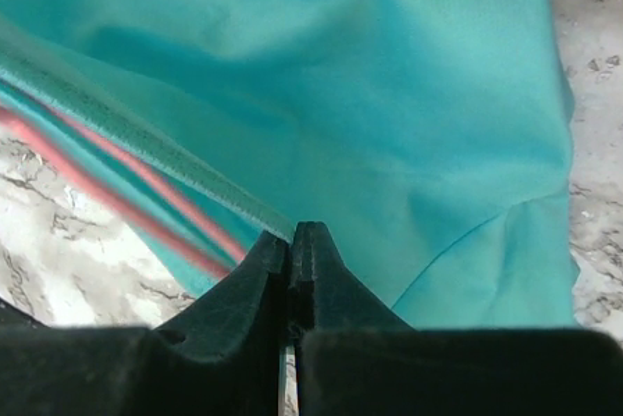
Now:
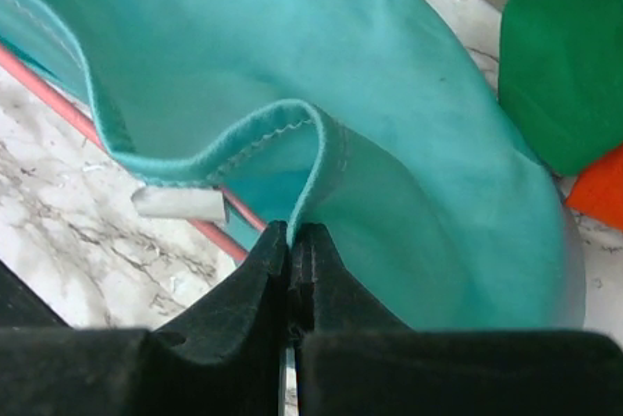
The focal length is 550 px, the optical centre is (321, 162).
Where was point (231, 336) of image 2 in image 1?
on the gripper
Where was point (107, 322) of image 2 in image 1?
[9, 263]
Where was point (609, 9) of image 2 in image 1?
out of view
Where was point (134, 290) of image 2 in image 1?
[27, 215]
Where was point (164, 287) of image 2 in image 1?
[61, 203]
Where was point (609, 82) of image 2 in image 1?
out of view
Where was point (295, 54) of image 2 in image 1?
out of view
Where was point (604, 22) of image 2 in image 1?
out of view
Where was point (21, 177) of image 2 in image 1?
out of view
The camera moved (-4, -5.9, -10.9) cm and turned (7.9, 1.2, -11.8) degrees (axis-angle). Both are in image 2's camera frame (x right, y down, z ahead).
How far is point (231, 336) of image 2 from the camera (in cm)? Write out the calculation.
Same point in image 1: it moves with the camera, so can't triangulate
Depth ≈ 7.3 cm
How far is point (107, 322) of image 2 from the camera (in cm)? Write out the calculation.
Same point in image 1: (9, 263)
Lens distortion: small
With the camera's turn undone = (9, 263) rotated by (-7.9, -1.2, 11.8) degrees = (-38, 274)
Shift in x = -38 − 107 = -145 px
Pixels from centre = -38 − 321 = -359 px
Depth = (focal length × move right − pixels from centre × move ahead) / shift = (550 × (-4) − (-359) × (-10.9)) / (-145) = (-2200 − 3913.1) / (-145) = -6113.1 / (-145) = 42.2 cm
